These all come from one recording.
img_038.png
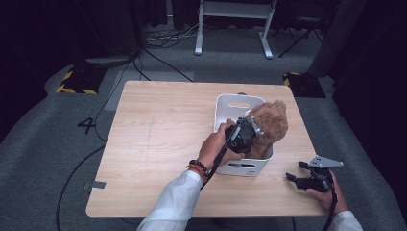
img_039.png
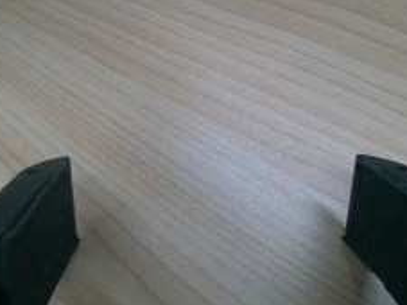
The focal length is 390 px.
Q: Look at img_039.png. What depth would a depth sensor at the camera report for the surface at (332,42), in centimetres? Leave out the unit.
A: 14.4
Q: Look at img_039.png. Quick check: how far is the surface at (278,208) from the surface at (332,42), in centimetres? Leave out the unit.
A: 7.0
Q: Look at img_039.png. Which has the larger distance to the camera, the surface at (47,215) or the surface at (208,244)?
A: surface at (208,244)
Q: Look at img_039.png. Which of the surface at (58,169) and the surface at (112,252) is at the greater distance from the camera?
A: surface at (112,252)
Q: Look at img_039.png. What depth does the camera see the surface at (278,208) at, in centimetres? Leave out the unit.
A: 11.2
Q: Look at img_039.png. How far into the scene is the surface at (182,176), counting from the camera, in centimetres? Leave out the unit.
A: 11.5
